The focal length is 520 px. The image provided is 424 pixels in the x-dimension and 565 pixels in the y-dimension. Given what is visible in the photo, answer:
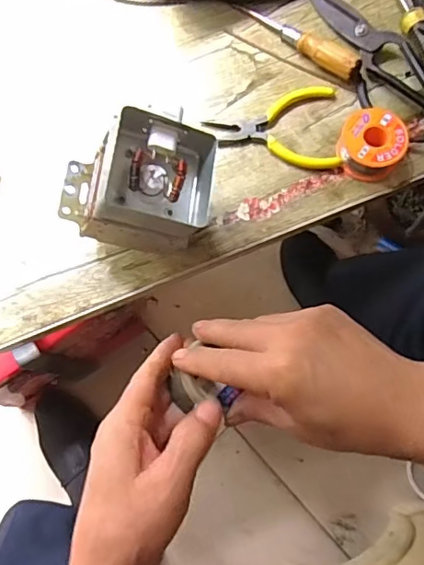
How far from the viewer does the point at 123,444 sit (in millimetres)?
323

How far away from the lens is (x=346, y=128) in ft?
1.417

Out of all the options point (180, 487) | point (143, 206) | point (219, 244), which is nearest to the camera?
point (180, 487)

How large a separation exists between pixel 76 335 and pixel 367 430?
44.7 centimetres

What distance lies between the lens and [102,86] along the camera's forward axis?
49.3 cm

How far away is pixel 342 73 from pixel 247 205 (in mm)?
148

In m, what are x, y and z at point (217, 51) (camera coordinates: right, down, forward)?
(0.005, -0.219, 0.492)

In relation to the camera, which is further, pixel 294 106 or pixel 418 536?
pixel 418 536

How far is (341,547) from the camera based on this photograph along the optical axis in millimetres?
814

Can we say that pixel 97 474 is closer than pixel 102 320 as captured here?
Yes

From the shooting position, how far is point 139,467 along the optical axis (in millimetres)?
321

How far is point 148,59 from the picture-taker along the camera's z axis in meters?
0.498

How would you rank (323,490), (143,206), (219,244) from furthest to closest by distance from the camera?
(323,490), (219,244), (143,206)

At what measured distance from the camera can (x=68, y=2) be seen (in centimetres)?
52.0

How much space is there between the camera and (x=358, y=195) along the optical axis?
0.447 meters

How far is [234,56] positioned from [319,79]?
0.276 ft

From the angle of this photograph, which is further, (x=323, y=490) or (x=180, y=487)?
(x=323, y=490)

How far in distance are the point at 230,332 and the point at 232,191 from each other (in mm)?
145

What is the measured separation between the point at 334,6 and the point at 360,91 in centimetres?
9.4

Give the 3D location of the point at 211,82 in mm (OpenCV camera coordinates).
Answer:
(-1, -187, 485)

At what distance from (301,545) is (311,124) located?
651 mm

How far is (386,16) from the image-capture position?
0.489m

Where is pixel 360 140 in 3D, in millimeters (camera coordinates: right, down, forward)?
(123, -118, 429)
